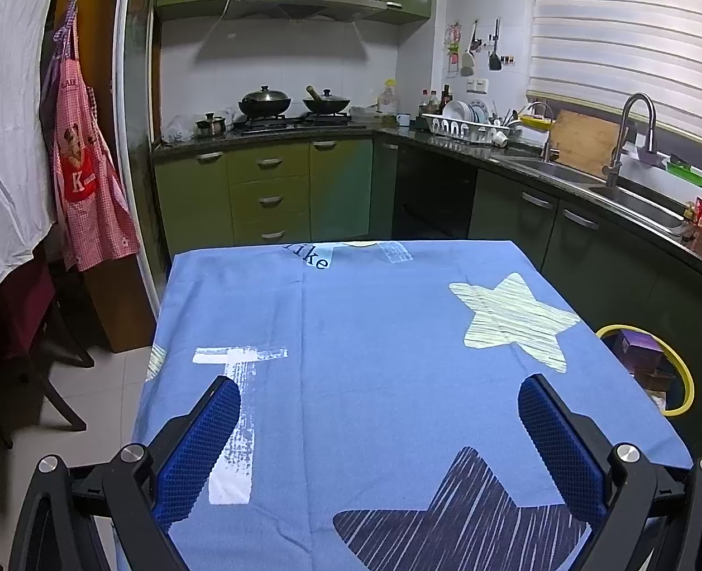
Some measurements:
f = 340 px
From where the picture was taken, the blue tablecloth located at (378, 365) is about 1.3 ft away.
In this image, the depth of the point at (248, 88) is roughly 6.2 ft.
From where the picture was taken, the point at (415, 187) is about 5.5 ft away.
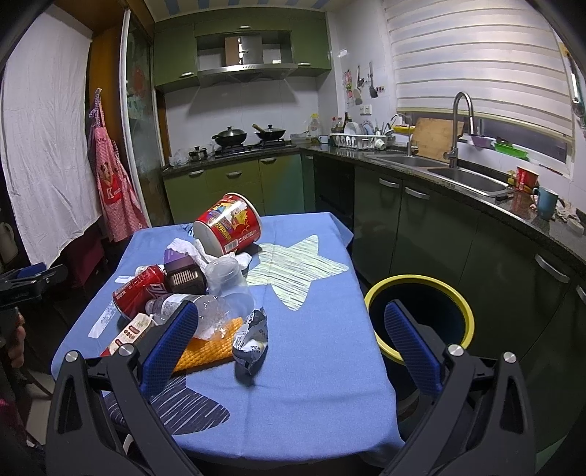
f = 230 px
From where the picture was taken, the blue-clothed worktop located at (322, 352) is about 0.9 ft away.
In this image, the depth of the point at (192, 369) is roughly 0.8 ft.
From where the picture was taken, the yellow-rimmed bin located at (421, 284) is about 1.4 ft away.
